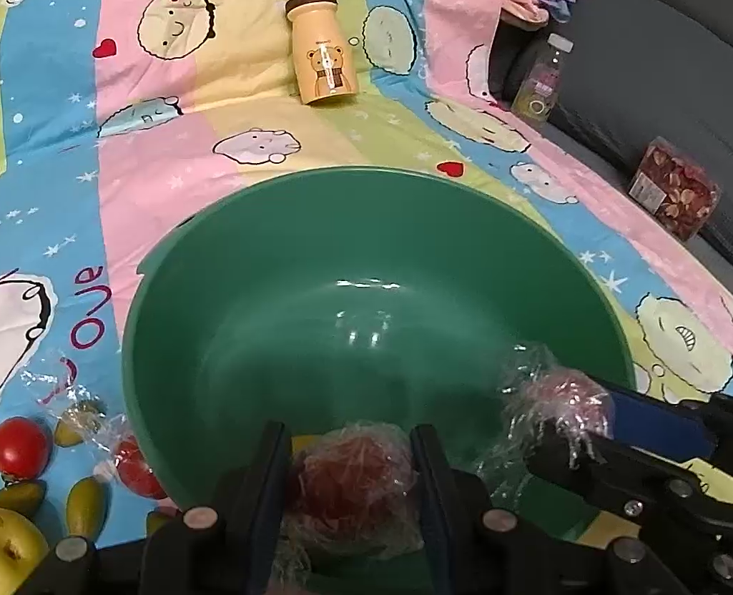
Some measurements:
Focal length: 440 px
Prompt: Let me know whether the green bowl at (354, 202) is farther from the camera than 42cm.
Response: no

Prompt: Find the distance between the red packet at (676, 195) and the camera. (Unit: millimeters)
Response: approx. 481mm

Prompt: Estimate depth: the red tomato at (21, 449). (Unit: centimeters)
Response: approx. 15.0cm

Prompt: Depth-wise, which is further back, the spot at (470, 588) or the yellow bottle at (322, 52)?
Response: the yellow bottle at (322, 52)

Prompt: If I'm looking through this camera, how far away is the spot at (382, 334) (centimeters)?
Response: approx. 25.0cm

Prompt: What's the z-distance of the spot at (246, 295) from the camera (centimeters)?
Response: approx. 22.9cm

